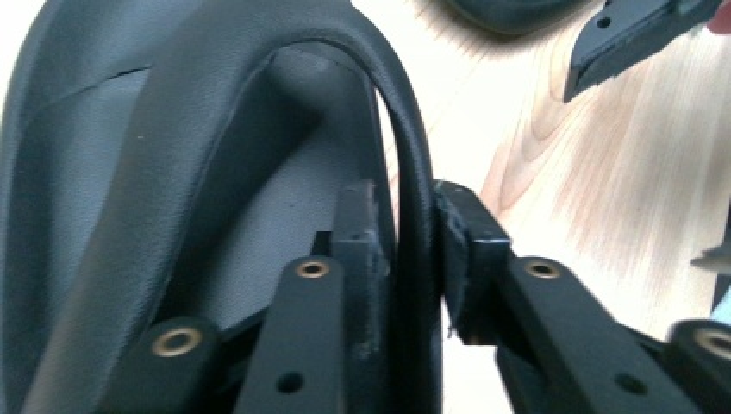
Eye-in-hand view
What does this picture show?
It shows a close-up of a gripper pinching the edge of a black, curved, leathery-looking item over a light wooden surface.

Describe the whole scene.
A dark gripper with two jaws is closed around the raised edge of a black, leathery-looking item with a curved rim. The item is on a light wooden surface. Part of another dark object and a dark piece with a hole in it can be seen near the top right.

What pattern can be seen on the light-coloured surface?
Wood grain

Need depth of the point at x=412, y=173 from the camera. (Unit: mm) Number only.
94

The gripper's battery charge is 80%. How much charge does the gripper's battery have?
The gripper's battery charge is 80%.

